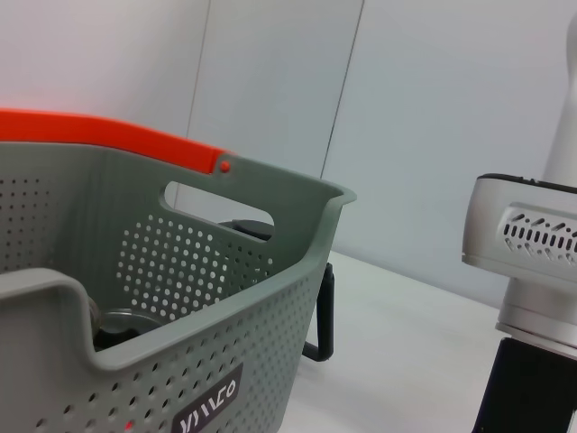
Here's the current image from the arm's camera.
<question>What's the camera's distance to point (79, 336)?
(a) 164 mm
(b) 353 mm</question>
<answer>(a) 164 mm</answer>
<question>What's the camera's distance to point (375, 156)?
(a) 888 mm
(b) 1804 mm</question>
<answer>(a) 888 mm</answer>
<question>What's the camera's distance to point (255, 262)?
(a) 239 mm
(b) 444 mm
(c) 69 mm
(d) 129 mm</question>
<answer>(b) 444 mm</answer>
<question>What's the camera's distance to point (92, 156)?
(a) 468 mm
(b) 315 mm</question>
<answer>(a) 468 mm</answer>
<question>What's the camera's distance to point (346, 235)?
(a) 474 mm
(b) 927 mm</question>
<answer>(b) 927 mm</answer>
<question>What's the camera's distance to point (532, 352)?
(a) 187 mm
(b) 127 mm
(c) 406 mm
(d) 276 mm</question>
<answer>(d) 276 mm</answer>
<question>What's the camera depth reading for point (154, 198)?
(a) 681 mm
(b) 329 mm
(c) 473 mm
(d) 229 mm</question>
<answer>(c) 473 mm</answer>
